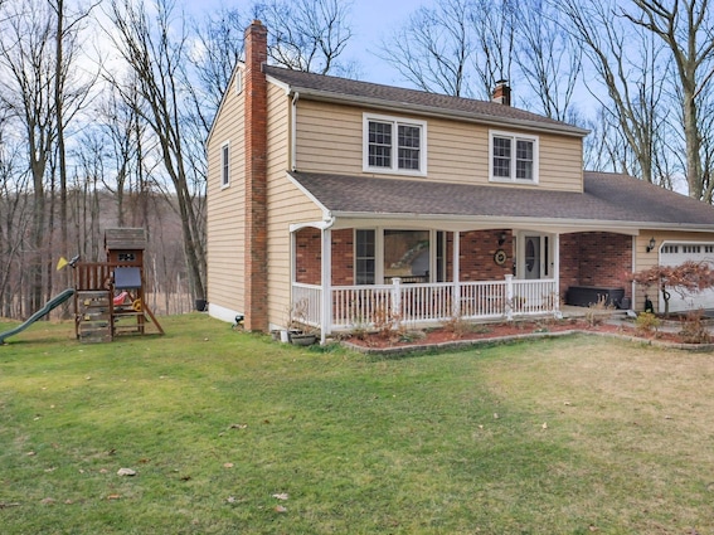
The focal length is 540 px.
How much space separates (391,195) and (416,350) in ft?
11.9

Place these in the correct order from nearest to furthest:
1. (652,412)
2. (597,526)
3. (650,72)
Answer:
(597,526) → (652,412) → (650,72)

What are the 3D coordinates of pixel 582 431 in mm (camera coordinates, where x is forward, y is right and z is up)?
(5295, 2253, -1635)

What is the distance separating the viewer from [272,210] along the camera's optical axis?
494 inches

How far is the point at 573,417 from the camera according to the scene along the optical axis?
5.75 m

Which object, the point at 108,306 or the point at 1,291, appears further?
the point at 1,291

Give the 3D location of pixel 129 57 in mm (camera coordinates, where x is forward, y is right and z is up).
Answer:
(22446, -9397, 8683)

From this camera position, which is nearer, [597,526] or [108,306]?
[597,526]

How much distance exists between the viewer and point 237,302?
14.4 m

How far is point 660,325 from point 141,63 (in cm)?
2146

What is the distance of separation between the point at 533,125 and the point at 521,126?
37 cm

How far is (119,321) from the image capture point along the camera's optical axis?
15.4 metres

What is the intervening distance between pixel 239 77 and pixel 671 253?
12.8m

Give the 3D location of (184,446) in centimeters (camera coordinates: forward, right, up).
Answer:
(500, -159, -165)

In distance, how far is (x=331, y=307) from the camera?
34.5ft

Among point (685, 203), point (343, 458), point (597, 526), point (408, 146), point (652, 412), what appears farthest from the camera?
point (685, 203)

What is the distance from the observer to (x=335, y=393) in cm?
687

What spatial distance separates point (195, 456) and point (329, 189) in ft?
23.3

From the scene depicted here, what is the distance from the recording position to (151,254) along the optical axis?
32821mm

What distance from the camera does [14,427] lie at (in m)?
5.63

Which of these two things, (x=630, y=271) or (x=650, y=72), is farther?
(x=650, y=72)

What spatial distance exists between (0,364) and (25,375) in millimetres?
1391

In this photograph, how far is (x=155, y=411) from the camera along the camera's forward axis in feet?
20.3
